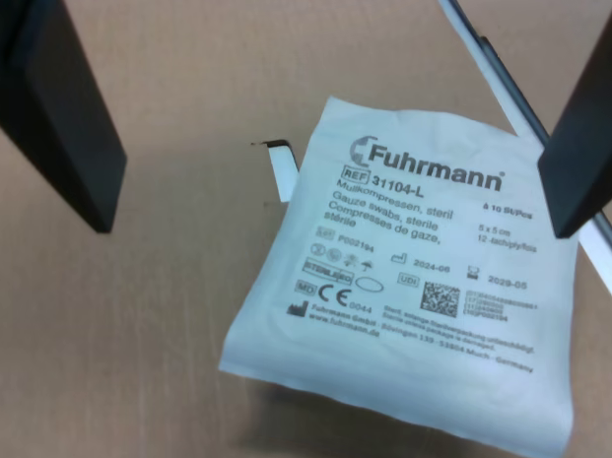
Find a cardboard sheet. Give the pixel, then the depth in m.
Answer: 190,318, 0.169m
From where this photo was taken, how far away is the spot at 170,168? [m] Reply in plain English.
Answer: I'd estimate 0.202m.
